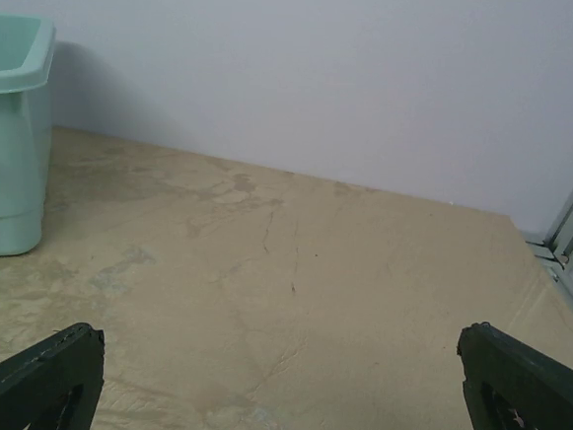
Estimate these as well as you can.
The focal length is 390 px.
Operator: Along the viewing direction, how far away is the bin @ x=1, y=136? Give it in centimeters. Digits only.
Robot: 23.9
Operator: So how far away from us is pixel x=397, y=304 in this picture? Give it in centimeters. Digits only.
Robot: 31.7
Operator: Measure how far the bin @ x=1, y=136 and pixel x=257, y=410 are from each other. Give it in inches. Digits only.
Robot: 9.2
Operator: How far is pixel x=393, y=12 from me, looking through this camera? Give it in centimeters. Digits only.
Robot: 40.0
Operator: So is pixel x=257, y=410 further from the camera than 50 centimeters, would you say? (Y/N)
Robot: N
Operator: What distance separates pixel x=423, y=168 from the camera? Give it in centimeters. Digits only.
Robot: 48.1
